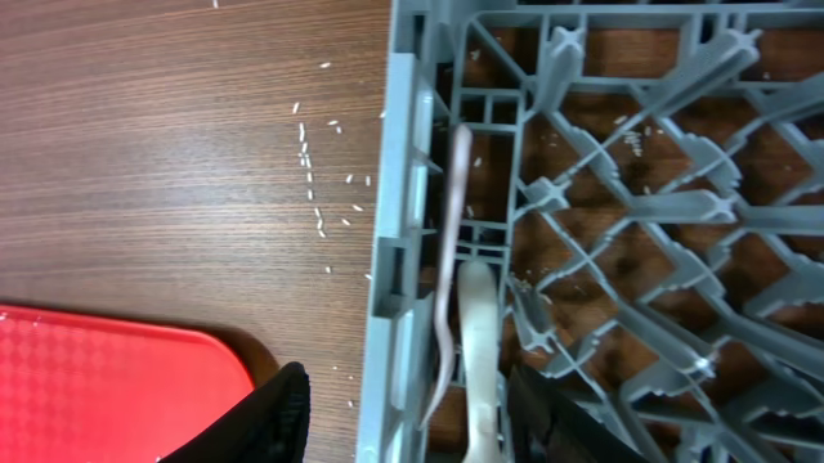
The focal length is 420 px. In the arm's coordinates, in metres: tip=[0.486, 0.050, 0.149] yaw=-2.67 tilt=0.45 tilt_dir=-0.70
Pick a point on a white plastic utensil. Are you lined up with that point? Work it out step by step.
White plastic utensil: pixel (477, 278)
Spot straight below the gripper: (454, 291)
Error right in the picture: about 0.013 m
Error up in the picture: about 0.007 m
Picture right, in the arm's axes = (cos(yaw), sin(yaw)) = (cos(-2.67), sin(-2.67)) = (-0.891, -0.454)
Picture up, in the arm's axes = (-sin(yaw), cos(yaw)) = (0.454, -0.891)
Move = error right * picture right + error up * picture up = 0.013 * (-0.891, -0.454) + 0.007 * (0.454, -0.891) = (-0.008, -0.012) m
Goal = tip + move = (0.486, 0.050) + (-0.008, -0.012) = (0.478, 0.038) m
Length of the move = sqrt((-0.008)^2 + (-0.012)^2) = 0.014 m
Lined up (within 0.02 m)? 0.014 < 0.02, so yes
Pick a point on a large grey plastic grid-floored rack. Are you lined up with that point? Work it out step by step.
Large grey plastic grid-floored rack: pixel (659, 207)
Spot straight below the gripper: (454, 291)
Error right in the picture: about 0.103 m
Error up in the picture: about 0.046 m
Picture right, in the arm's axes = (cos(yaw), sin(yaw)) = (cos(-2.67), sin(-2.67)) = (-0.891, -0.454)
Picture up, in the arm's axes = (-sin(yaw), cos(yaw)) = (0.454, -0.891)
Move = error right * picture right + error up * picture up = 0.103 * (-0.891, -0.454) + 0.046 * (0.454, -0.891) = (-0.071, -0.088) m
Goal = tip + move = (0.486, 0.050) + (-0.071, -0.088) = (0.415, -0.038) m
Length of the move = sqrt((-0.071)^2 + (-0.088)^2) = 0.113 m
Lined up (within 0.02 m)? 0.113 >= 0.02, so no
